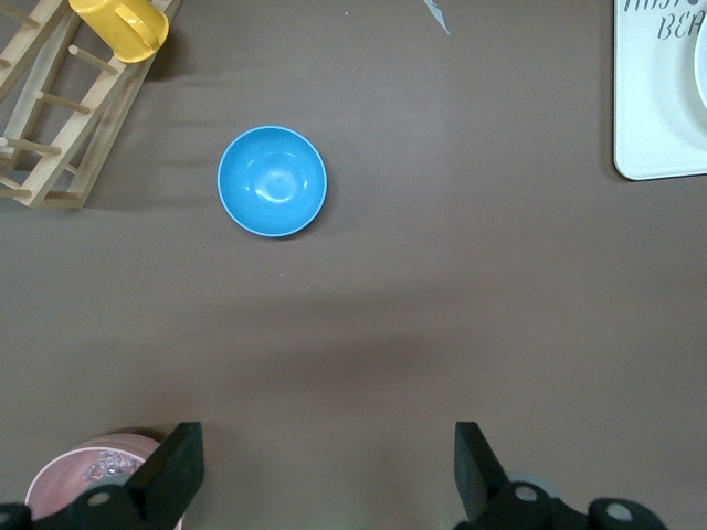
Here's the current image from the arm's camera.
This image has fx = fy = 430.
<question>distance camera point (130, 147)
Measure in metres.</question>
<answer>0.561 metres.</answer>
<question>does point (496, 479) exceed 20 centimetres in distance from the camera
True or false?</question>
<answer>False.</answer>
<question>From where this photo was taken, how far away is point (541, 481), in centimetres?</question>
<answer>64.8 centimetres.</answer>
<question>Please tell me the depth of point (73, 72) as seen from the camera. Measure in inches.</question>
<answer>21.5 inches.</answer>
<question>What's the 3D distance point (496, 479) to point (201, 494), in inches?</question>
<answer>25.9 inches.</answer>
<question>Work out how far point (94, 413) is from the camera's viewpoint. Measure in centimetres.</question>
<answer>61.8 centimetres.</answer>
